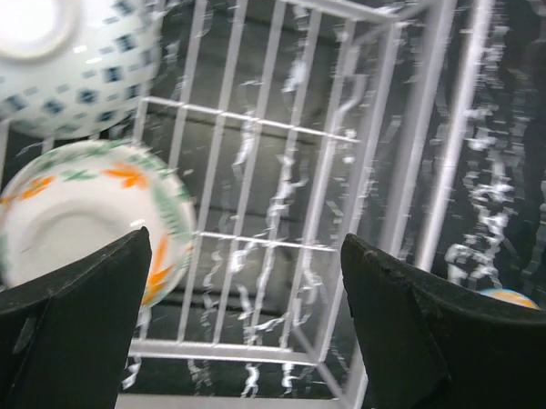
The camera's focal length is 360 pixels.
Operator: In this wrist-cam shot, is the blue-white bowl @ (55,54) on the left or the right side of the fingers?
A: right
B: left
Robot: B
Operator: how far is the blue-white bowl @ (55,54) in front of gripper along the direction its pointing
A: 299 mm
B: 151 mm
C: 591 mm
D: 76 mm
Robot: D
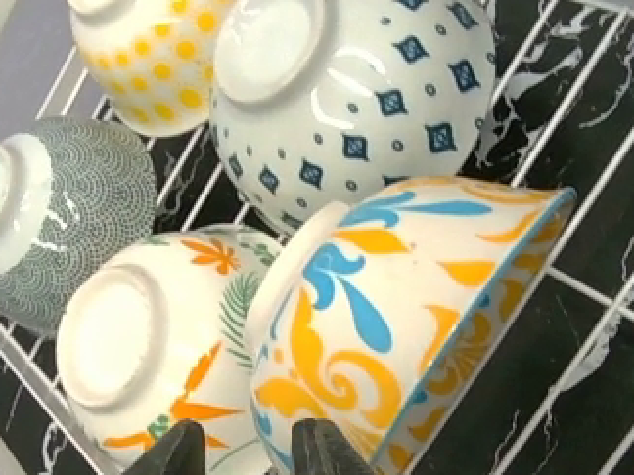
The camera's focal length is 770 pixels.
Operator: In this wrist-cam shot, is the grey bowl @ (53,214) on the left or the right side of the fingers?
A: right
B: left
Robot: B
Operator: how far is the blue-diamond bowl @ (347,57) in front of gripper along the direction its pointing
A: 150 mm
B: 86 mm
C: 260 mm
Robot: A
